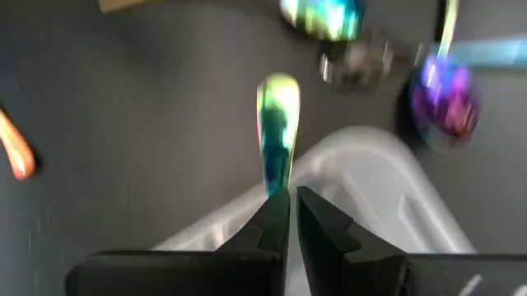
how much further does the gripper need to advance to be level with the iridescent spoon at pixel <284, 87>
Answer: 103 millimetres
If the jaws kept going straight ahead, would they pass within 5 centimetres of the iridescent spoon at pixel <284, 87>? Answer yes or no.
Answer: Yes
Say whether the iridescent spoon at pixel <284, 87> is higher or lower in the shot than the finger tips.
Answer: Higher
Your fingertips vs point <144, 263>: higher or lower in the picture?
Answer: Higher
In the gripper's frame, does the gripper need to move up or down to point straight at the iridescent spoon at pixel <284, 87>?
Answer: Up
